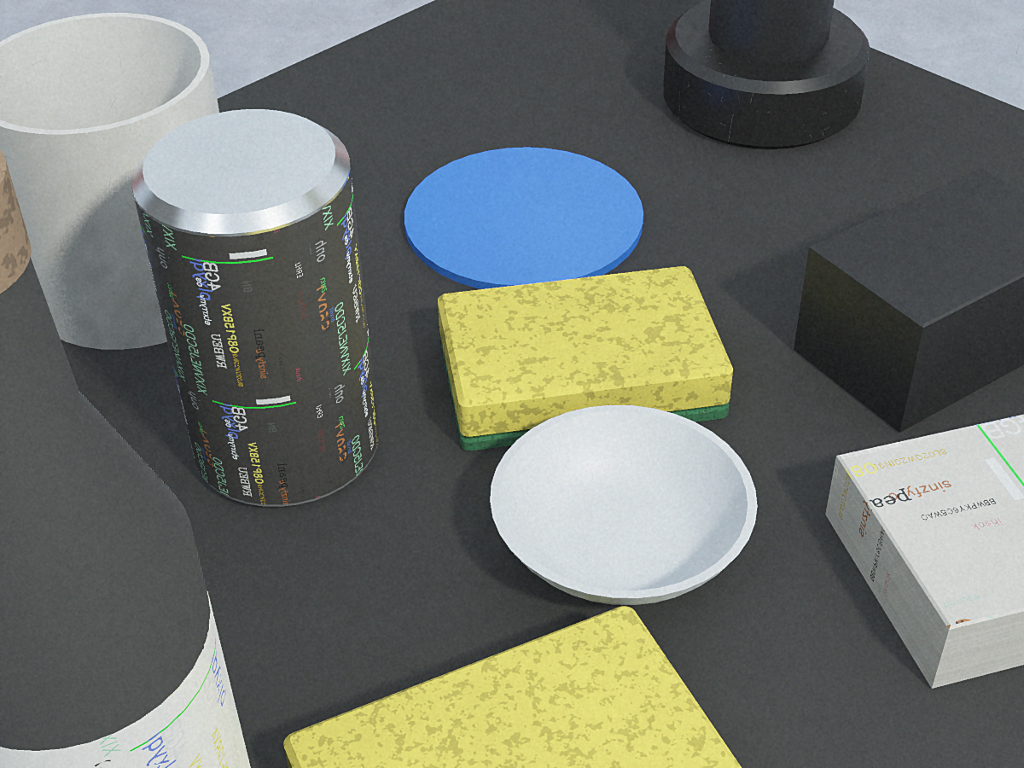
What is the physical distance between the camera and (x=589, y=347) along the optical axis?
518 millimetres

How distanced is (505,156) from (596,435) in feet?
0.652

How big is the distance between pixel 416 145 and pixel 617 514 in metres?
0.251

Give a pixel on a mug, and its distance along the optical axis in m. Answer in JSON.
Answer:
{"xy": [97, 161], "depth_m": 0.503}

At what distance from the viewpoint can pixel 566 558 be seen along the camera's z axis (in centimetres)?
47.0

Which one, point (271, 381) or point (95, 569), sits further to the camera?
point (271, 381)

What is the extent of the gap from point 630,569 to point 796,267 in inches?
7.21

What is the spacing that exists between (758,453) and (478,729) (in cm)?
16.5

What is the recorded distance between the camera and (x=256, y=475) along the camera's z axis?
479 millimetres

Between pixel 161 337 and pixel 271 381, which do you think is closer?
pixel 271 381

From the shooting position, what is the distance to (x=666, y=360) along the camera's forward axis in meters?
0.512

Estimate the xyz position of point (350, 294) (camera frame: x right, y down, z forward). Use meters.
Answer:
(-0.051, -0.028, 0.454)

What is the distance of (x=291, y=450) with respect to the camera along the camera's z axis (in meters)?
0.473

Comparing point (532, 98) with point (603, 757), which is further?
point (532, 98)

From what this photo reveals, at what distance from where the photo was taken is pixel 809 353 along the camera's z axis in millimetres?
543

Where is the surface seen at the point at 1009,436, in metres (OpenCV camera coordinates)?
(0.164, 0.017, 0.472)

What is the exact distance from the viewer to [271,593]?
466 mm

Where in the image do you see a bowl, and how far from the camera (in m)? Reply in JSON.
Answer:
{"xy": [623, 503], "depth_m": 0.487}

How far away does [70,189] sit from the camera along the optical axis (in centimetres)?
50.9
